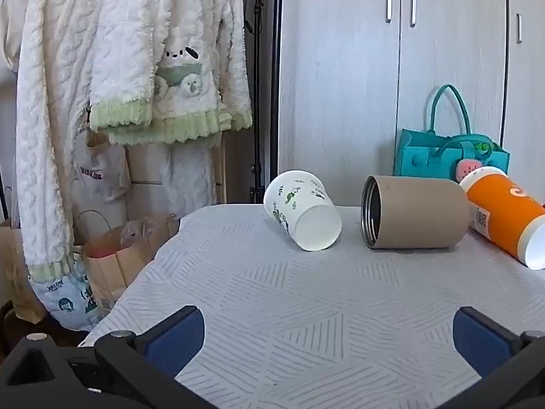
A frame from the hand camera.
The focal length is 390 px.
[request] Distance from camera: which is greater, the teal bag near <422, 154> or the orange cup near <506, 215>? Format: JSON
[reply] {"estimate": "teal bag"}
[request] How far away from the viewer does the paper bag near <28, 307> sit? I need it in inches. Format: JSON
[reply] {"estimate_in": 37.9}
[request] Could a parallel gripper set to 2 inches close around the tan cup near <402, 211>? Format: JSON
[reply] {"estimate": false}
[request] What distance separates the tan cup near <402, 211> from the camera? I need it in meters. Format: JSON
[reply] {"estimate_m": 0.368}
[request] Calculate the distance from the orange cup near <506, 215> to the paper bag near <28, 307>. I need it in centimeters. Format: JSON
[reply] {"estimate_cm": 131.2}
